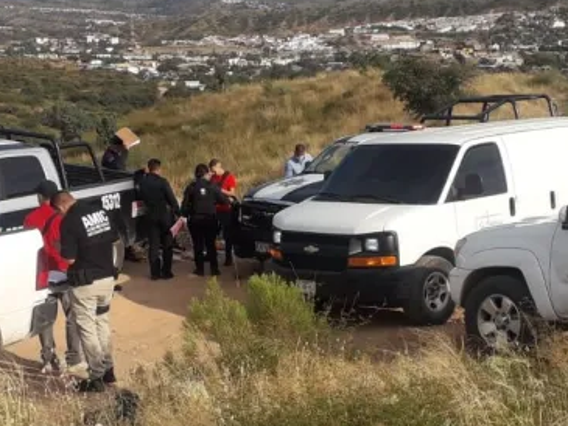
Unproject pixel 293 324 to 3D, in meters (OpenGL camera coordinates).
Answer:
(0.07, -0.89, -8.25)

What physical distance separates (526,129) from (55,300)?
5.56 m

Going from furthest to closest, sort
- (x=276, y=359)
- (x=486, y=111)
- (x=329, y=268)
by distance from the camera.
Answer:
(x=486, y=111) → (x=329, y=268) → (x=276, y=359)

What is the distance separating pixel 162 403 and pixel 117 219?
622 cm

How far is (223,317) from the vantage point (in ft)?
26.1

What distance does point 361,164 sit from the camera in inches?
443

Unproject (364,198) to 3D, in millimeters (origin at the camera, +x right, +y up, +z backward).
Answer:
(831, 153, -10693)

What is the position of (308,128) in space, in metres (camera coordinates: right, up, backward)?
(0.64, 2.18, -26.59)

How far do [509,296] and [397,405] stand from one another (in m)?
3.20

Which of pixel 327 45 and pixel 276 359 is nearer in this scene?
pixel 276 359

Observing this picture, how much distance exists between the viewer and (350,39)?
75105 mm

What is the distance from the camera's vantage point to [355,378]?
640cm

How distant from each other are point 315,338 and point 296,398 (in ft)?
6.59

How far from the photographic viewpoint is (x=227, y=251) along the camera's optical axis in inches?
541

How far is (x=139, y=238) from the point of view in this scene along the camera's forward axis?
13087 mm

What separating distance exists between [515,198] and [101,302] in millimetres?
4726

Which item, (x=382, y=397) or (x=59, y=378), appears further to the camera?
(x=59, y=378)

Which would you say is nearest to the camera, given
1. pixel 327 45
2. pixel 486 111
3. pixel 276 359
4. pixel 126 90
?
pixel 276 359

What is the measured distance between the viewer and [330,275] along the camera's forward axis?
10.0 metres

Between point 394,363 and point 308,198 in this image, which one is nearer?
point 394,363

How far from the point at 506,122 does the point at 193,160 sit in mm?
12011

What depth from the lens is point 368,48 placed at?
6095cm

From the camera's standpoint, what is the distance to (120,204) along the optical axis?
12659 millimetres
